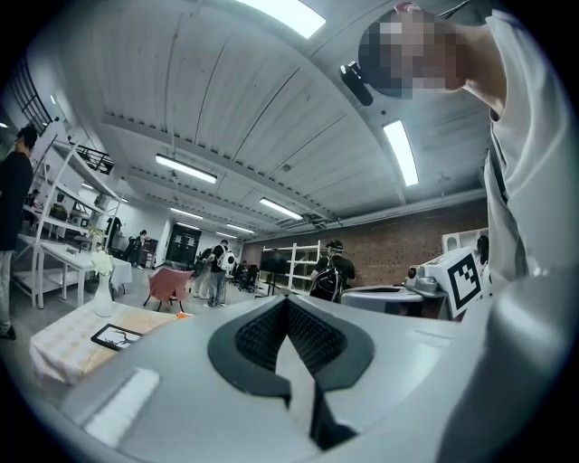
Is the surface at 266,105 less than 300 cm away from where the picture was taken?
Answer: yes
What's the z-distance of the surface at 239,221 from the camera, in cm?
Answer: 546.1 cm
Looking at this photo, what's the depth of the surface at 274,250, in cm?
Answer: 495.4 cm
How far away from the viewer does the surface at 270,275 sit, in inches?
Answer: 185.9 in
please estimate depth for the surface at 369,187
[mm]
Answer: 2538 mm
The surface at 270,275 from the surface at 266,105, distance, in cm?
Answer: 467.5 cm
